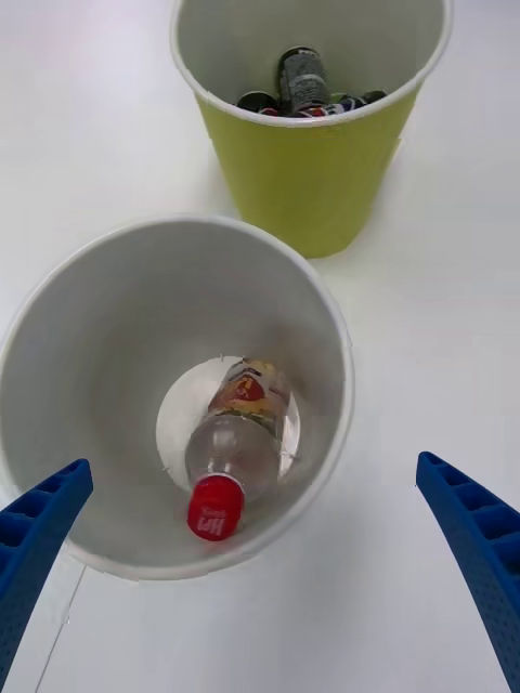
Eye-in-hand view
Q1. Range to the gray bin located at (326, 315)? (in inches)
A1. 9.7 inches

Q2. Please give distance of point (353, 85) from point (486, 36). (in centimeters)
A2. 31.8 centimeters

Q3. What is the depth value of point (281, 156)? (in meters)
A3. 0.322 meters

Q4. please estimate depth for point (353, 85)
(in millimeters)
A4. 426 millimeters

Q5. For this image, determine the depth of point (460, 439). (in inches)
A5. 16.9 inches

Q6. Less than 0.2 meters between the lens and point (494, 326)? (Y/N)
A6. N

